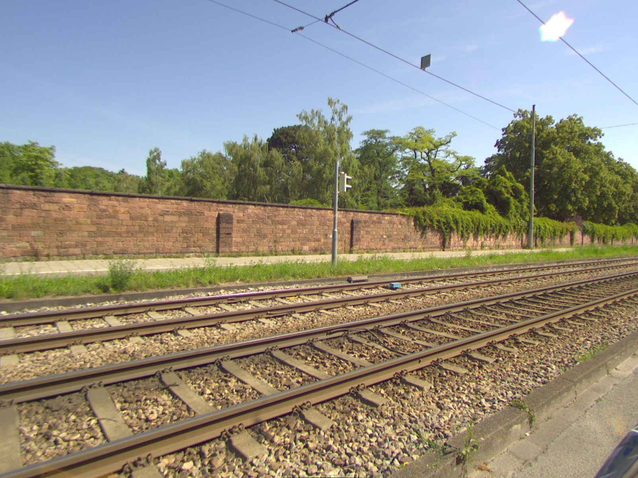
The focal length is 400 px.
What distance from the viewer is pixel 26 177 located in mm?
60476

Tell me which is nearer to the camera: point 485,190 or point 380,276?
point 380,276

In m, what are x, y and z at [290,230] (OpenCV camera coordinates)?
(-1.23, -0.33, 16.99)

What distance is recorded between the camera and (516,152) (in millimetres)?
52374

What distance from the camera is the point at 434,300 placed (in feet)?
28.6

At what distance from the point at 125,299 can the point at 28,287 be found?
152 cm

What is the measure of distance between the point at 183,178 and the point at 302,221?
2158 inches

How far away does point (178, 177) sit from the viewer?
66963 millimetres

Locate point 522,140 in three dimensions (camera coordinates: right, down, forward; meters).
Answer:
(24.15, -11.32, 46.46)

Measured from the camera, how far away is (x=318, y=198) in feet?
131

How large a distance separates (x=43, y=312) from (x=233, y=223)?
9.24 meters

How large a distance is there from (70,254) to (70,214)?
116cm

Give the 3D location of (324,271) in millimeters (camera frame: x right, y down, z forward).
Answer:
(155, 843, 10807)

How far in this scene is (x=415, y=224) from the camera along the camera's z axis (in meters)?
22.4

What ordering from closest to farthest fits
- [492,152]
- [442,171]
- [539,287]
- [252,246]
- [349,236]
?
[539,287], [252,246], [349,236], [442,171], [492,152]

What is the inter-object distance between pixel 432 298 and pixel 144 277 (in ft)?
20.7

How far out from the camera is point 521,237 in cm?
3218

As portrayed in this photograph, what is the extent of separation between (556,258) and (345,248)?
37.5 feet

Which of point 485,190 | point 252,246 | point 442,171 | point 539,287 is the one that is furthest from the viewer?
point 442,171

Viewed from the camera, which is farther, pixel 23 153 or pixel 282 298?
pixel 23 153

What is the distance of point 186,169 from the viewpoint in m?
66.0

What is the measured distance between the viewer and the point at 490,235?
28.3 m
